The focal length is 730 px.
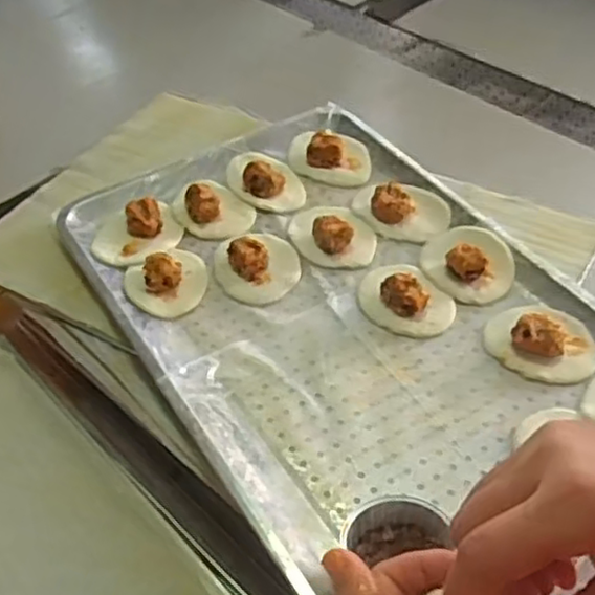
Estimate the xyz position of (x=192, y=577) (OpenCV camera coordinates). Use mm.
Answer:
(-85, 227, 568)

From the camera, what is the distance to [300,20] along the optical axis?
8.497 ft

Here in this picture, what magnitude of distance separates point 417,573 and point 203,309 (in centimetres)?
44.3

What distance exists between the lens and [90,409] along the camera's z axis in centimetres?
75.4

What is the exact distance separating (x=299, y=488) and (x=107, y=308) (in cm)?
26.8

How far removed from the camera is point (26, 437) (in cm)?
68.5

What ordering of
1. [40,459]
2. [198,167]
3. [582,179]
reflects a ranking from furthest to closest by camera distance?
[582,179] → [198,167] → [40,459]

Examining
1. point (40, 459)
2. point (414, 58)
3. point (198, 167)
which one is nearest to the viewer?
point (40, 459)

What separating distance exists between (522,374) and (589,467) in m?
0.420

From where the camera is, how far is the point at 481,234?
769mm

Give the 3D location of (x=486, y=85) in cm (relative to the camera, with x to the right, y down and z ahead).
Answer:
(60.3, -67.6, 246.7)

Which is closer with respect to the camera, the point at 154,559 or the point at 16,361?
the point at 154,559

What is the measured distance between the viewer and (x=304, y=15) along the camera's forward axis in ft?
8.565

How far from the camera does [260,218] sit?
80.6 cm

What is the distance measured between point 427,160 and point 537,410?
1.818 m

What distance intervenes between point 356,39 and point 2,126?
1215 mm

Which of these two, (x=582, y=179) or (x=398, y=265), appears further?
(x=582, y=179)

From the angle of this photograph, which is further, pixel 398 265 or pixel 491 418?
pixel 398 265

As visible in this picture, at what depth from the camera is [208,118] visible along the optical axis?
0.934 m

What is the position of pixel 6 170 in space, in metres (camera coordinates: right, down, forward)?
(-0.939, -0.410, 2.338)

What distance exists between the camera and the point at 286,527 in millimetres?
547

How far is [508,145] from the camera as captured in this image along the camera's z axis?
234.2 centimetres

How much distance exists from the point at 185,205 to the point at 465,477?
0.408 m
